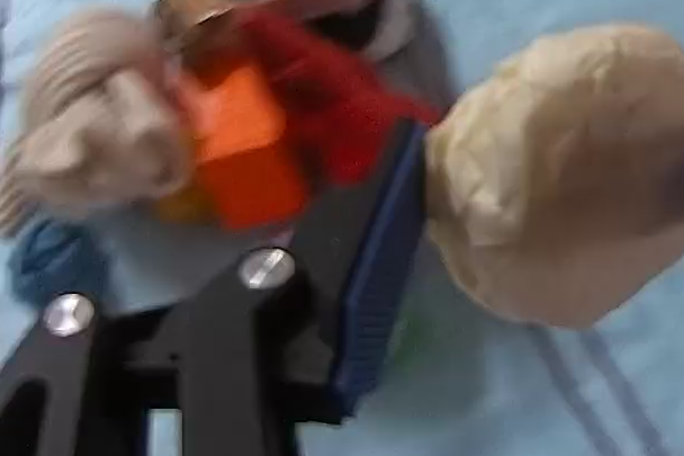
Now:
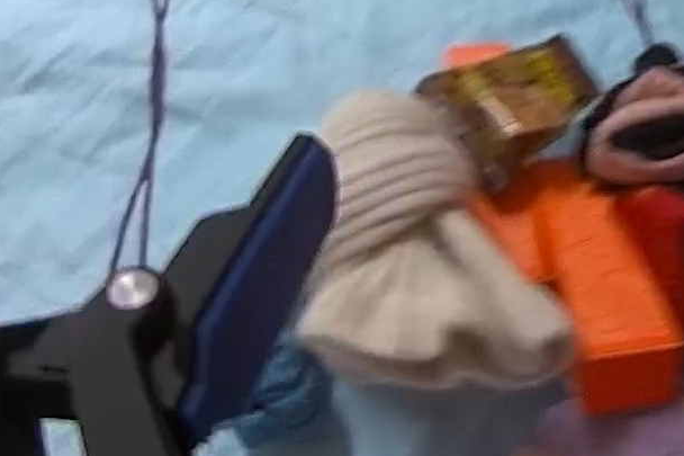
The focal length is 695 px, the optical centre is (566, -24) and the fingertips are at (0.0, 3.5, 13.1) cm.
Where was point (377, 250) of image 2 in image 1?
[61, 109]
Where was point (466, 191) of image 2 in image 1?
[137, 56]
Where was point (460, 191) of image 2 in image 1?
[129, 55]
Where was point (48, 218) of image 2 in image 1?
out of view
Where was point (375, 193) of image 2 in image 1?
[58, 66]
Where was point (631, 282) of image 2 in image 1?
[252, 100]
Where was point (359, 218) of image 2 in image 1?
[46, 90]
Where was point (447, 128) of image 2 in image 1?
[155, 29]
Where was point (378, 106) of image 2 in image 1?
[79, 13]
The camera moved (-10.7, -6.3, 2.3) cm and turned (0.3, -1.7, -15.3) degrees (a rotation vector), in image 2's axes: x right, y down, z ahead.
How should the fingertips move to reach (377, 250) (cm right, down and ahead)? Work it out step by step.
In image 1: (61, 109)
Lens distortion: too large to triangulate
Depth ≈ 14.5 cm
Right of the camera ≈ -4.3 cm
Down from the camera ≈ 6.2 cm
From the fingertips = (right, down, depth) - fingertips = (-4.3, 6.2, 14.5) - (0.0, 3.5, 13.1) = (-4.3, 2.7, 1.4) cm
Between the fingers? no
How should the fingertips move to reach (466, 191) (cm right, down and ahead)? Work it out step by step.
In image 1: (137, 56)
Lens distortion: too large to triangulate
Depth ≈ 16.5 cm
Right of the camera ≈ -2.5 cm
Down from the camera ≈ 5.3 cm
From the fingertips = (right, down, depth) - fingertips = (-2.5, 5.3, 16.5) - (0.0, 3.5, 13.1) = (-2.5, 1.8, 3.4) cm
Between the fingers? no
